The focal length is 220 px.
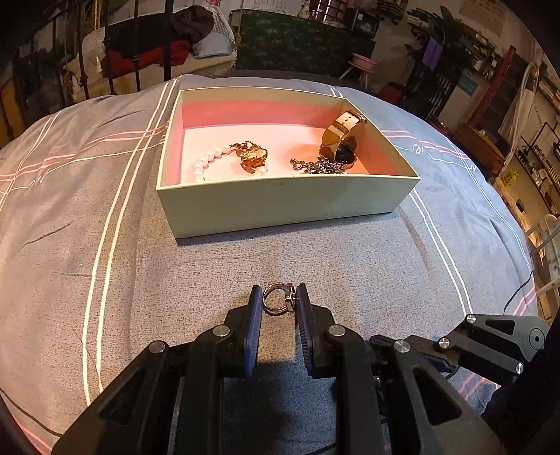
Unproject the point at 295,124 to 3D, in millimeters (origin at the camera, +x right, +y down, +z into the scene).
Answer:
(20, -139, 243)

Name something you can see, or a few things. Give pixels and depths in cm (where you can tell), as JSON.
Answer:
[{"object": "ring", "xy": [279, 303]}, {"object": "box", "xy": [280, 206], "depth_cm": 13.8}, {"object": "grey bed", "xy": [350, 265], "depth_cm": 14.8}]

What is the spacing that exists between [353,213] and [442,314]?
123 millimetres

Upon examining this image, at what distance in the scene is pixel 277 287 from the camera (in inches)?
5.11

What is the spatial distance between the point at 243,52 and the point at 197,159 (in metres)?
2.326

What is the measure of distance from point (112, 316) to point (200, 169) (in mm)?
133

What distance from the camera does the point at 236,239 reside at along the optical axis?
14.4cm

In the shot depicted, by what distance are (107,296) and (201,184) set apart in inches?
4.10

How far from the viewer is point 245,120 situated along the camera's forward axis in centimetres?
22.2

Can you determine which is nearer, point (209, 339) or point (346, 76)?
point (209, 339)

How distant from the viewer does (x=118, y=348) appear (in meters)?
0.090

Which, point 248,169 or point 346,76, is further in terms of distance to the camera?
point 346,76

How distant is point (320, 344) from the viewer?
7.4 cm

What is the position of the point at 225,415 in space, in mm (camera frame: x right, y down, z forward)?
(-29, 95, 82)

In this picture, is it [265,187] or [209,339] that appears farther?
[265,187]

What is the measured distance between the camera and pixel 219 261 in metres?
0.133

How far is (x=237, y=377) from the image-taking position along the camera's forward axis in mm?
64

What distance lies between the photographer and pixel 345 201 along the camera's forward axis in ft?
0.502
